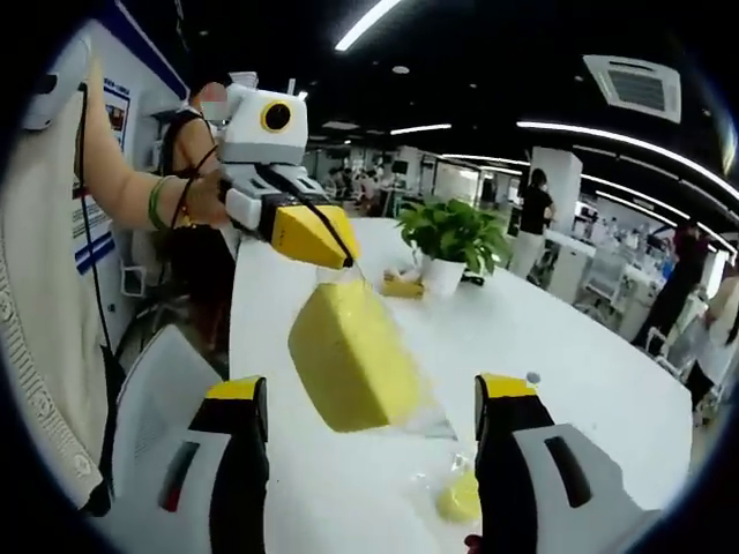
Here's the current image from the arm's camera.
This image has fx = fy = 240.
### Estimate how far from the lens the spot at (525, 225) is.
2.570 metres

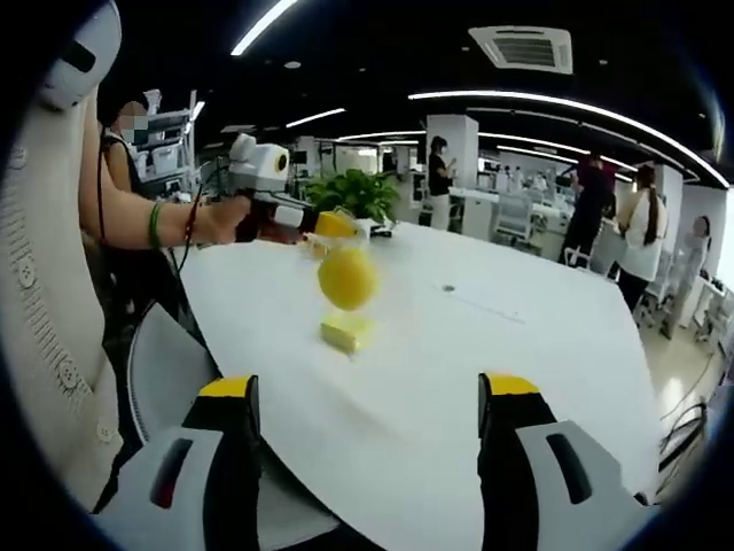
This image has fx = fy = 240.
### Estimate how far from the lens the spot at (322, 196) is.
0.867 metres

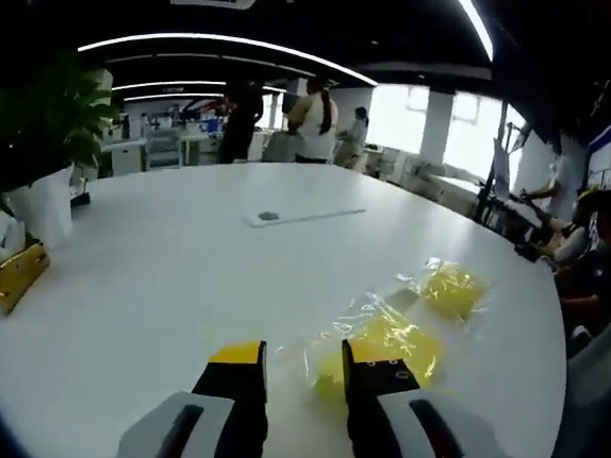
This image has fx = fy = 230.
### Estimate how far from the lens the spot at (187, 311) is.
0.192 metres

